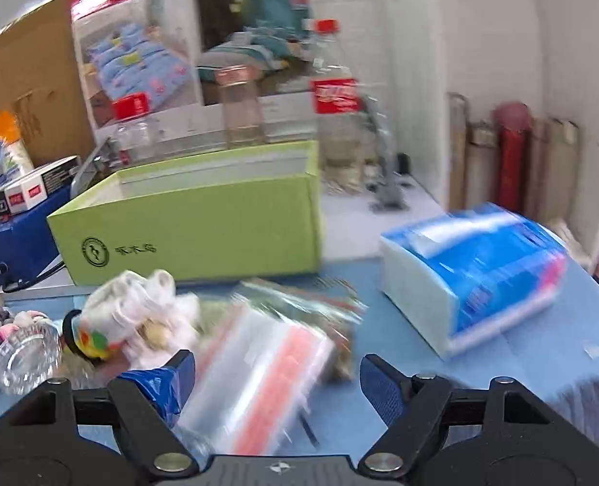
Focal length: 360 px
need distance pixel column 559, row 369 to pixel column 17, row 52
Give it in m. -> 0.916
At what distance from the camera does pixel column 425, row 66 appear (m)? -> 0.397
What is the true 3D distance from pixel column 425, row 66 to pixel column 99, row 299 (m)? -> 0.435
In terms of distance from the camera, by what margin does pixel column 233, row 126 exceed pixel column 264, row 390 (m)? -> 0.306
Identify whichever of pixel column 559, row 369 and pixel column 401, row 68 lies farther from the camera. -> pixel column 401, row 68
